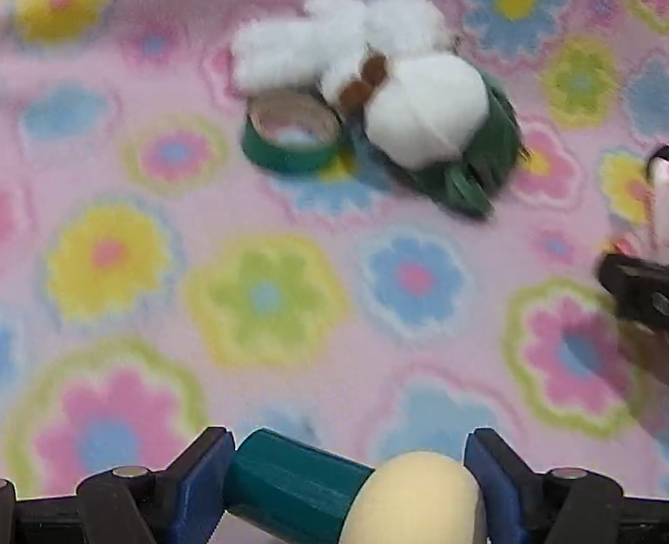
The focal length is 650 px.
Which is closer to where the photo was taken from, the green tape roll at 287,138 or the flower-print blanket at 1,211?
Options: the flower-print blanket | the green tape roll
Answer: the flower-print blanket
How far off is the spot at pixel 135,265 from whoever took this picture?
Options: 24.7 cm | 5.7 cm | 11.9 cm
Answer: 24.7 cm
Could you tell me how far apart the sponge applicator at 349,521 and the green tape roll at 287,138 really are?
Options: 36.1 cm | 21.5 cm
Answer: 21.5 cm
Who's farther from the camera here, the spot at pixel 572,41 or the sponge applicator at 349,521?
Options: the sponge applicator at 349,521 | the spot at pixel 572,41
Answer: the spot at pixel 572,41
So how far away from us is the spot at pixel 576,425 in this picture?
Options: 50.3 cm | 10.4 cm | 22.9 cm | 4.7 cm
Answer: 22.9 cm
